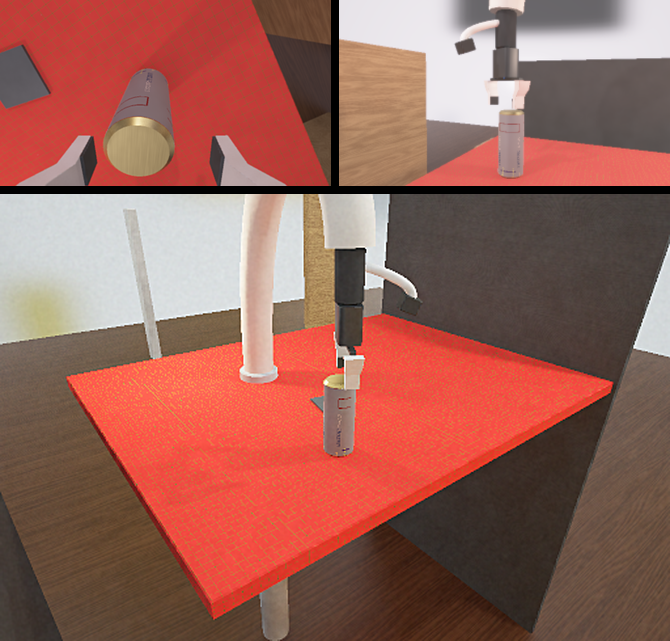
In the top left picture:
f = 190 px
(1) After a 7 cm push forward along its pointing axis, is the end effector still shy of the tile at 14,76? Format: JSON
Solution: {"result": true}
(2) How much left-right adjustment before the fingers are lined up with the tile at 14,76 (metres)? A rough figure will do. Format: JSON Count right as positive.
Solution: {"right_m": -0.19}
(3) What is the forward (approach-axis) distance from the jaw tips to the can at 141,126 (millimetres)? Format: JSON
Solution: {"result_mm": 9}
